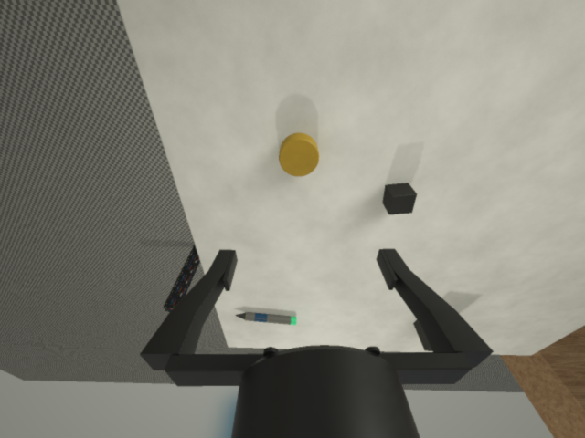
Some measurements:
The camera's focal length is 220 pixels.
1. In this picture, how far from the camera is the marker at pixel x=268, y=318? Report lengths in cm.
50.1 cm
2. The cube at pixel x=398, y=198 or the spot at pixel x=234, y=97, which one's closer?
the spot at pixel x=234, y=97
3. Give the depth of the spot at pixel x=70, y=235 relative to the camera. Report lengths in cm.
165.8 cm
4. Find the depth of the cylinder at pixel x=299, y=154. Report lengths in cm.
25.4 cm
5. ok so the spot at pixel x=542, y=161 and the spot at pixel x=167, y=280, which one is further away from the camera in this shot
the spot at pixel x=167, y=280
